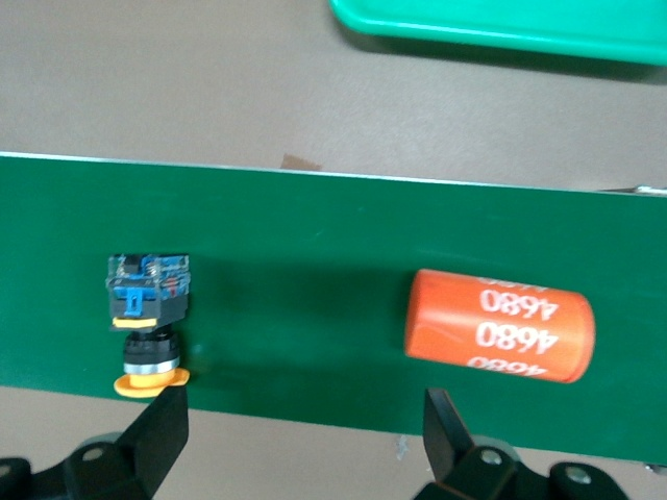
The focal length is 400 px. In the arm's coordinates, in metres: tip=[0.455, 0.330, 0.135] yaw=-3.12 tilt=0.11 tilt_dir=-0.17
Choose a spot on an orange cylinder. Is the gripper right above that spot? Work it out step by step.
Orange cylinder: pixel (505, 327)
Spot straight below the gripper: (330, 342)
Error right in the picture ≈ 0.085 m
Error up in the picture ≈ 0.023 m
Picture right, in the arm's axes = (cos(yaw), sin(yaw)) = (cos(-3.12), sin(-3.12)) = (-1.000, -0.022)
Picture up, in the arm's axes = (-sin(yaw), cos(yaw)) = (0.022, -1.000)
Move = error right × picture right + error up × picture up = 0.085 × (-1.000, -0.022) + 0.023 × (0.022, -1.000) = (-0.084, -0.025) m
Target = tip + move = (0.455, 0.330) + (-0.084, -0.025) = (0.371, 0.305) m
Length of the move = √((-0.084)² + (-0.025)²) = 0.088 m
Lined up (within 0.02 m)? 0.088 ≥ 0.02, so no
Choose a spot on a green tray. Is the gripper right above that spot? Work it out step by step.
Green tray: pixel (306, 259)
Spot straight below the gripper: (330, 342)
Error right in the picture ≈ -0.013 m
Error up in the picture ≈ 0.048 m
Picture right, in the arm's axes = (cos(yaw), sin(yaw)) = (cos(-3.12), sin(-3.12)) = (-1.000, -0.022)
Picture up, in the arm's axes = (-sin(yaw), cos(yaw)) = (0.022, -1.000)
Move = error right × picture right + error up × picture up = -0.013 × (-1.000, -0.022) + 0.048 × (0.022, -1.000) = (0.014, -0.048) m
Target = tip + move = (0.455, 0.330) + (0.014, -0.048) = (0.469, 0.282) m
Length of the move = √(0.014² + (-0.048)²) = 0.050 m
Lined up (within 0.02 m)? 0.050 ≥ 0.02, so no
